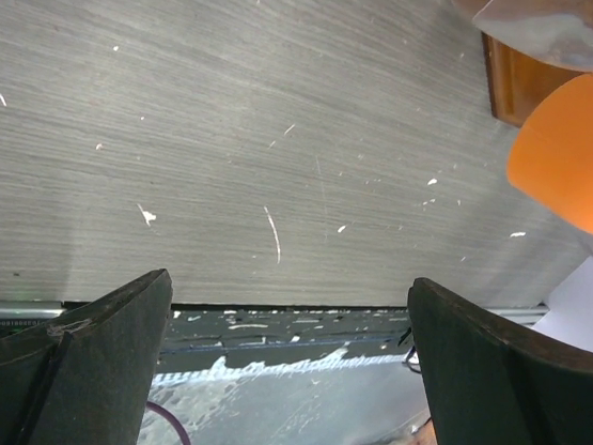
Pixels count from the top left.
Q1. Is it pixel (x=144, y=97) or pixel (x=173, y=231) that's closer to the camera? Answer in a sentence.
A1. Pixel (x=144, y=97) is the nearer one.

Q2. How far would I have to move to get from pixel (x=16, y=393) to pixel (x=419, y=50) in a straight line in cm? Answer in a sentence.
A2. It comes to 33 centimetres.

Q3. Could you tell me how far apart pixel (x=31, y=89) and pixel (x=481, y=350) really are in cm? Tell me briefly.
A3. approx 26 centimetres

Q4. From the camera, how far is pixel (x=481, y=350) in cm? Answer in a sentence.
A4. I'd estimate 9 centimetres.

Q5. Pixel (x=419, y=50) closer than 40 centimetres to the lens?
A5. Yes

Q6. Let me know the depth of pixel (x=16, y=393). I need it in cm. Answer in a sentence.
A6. It's 7 centimetres away.

